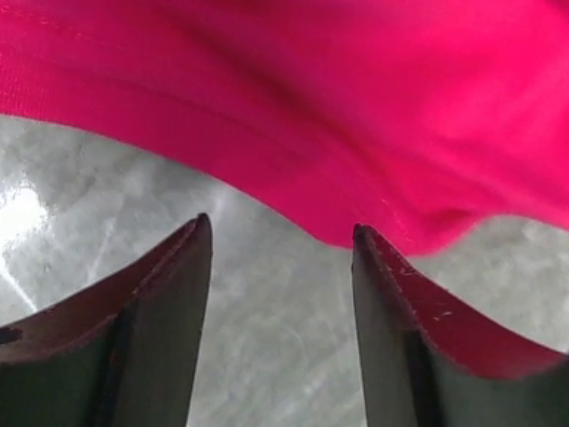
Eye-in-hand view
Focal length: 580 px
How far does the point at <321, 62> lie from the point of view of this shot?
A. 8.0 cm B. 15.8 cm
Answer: B
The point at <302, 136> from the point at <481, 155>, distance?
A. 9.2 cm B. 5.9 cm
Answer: B
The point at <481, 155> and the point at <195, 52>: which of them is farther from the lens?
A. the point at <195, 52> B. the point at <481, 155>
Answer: B
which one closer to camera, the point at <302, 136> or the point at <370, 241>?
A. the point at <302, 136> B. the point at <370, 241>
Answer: B
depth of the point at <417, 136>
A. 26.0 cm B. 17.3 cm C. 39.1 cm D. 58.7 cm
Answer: B
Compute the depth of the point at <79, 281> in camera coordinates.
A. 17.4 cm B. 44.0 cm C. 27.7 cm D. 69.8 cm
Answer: A
